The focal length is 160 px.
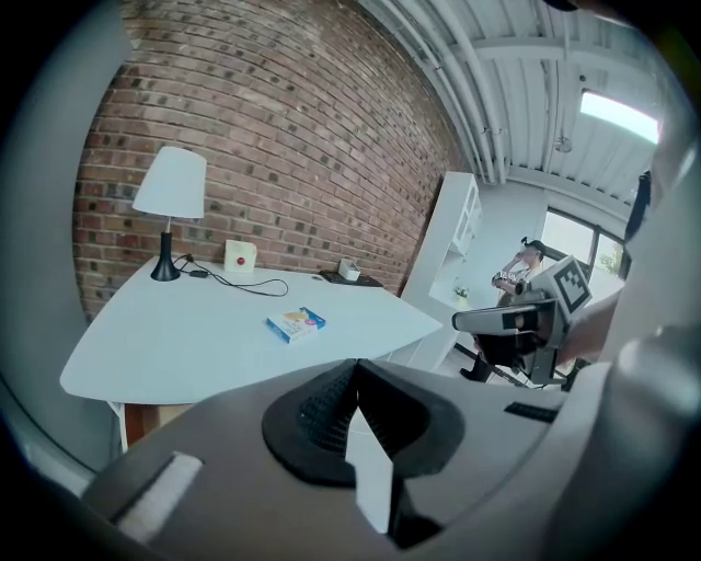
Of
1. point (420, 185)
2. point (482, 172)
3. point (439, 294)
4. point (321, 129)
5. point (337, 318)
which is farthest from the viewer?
point (482, 172)

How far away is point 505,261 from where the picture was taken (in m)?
1.724

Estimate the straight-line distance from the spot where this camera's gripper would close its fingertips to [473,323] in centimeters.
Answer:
15.6

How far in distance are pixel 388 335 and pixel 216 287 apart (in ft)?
1.868

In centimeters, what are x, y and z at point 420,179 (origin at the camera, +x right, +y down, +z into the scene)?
(55.2, -81.0, 119.3)

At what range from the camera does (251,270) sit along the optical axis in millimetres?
610

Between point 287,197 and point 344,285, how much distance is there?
0.523m

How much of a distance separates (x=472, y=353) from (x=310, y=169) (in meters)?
2.854

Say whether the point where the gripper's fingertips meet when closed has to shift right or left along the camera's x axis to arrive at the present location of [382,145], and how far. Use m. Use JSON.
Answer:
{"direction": "right", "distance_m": 0.177}

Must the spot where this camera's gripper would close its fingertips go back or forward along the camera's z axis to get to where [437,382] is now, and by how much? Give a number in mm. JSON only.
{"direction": "back", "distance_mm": 40}

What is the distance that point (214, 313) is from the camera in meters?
0.325

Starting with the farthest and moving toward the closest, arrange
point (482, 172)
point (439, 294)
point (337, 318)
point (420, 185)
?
point (482, 172), point (439, 294), point (420, 185), point (337, 318)

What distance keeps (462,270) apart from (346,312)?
2182mm

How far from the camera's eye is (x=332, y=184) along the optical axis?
78.5 centimetres

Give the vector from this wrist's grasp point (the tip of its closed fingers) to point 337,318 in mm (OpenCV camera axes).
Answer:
(-57, 81, 425)

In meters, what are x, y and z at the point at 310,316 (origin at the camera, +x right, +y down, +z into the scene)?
(-0.119, 0.108, 0.451)

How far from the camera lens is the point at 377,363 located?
102mm

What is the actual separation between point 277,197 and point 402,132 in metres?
0.963

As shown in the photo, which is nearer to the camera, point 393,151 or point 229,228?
point 229,228

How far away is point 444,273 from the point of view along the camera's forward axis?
1.877 metres

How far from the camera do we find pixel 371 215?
1.038 metres

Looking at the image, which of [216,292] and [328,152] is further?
[328,152]

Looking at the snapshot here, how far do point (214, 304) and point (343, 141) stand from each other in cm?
90.1

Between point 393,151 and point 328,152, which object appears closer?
point 328,152

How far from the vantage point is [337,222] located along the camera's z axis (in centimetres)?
90.4

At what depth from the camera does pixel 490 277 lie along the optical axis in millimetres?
1839

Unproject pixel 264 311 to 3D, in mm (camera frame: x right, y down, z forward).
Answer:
(-243, 94, 421)
